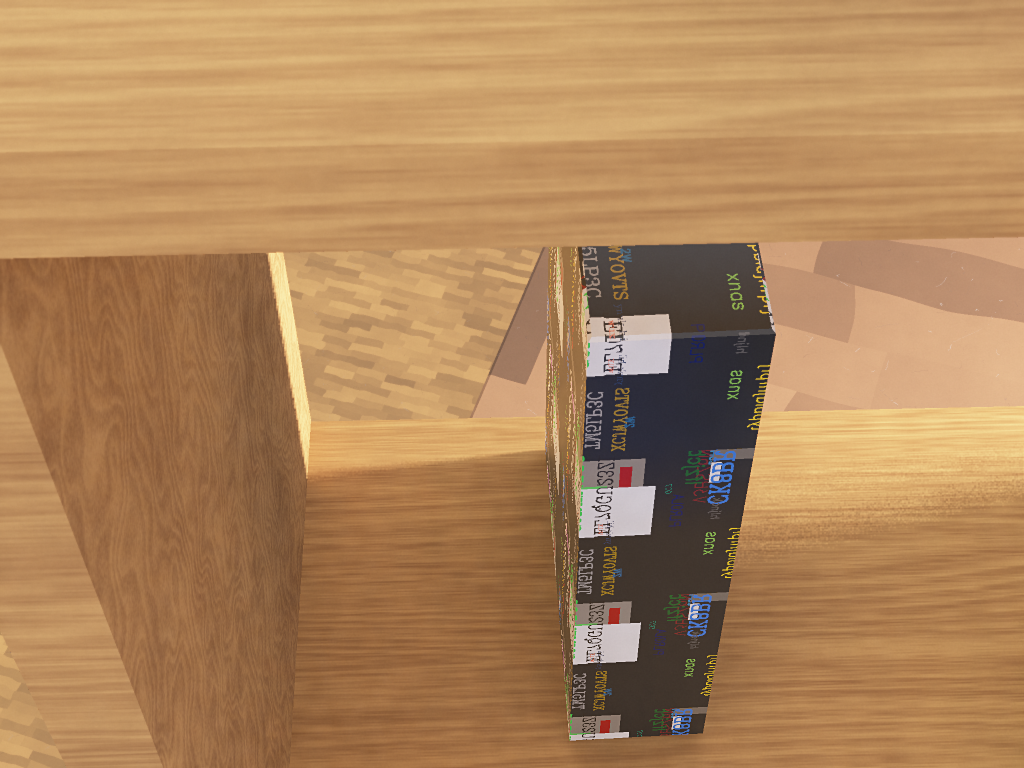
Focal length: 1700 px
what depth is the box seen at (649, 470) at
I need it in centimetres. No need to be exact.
38

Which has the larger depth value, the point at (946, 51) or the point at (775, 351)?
point at (775, 351)

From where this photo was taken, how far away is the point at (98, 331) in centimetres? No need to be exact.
26

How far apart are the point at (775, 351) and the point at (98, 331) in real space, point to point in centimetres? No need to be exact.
77

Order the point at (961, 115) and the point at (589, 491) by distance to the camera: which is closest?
point at (961, 115)

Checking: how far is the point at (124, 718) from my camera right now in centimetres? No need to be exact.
29

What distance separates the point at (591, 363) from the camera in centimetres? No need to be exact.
35

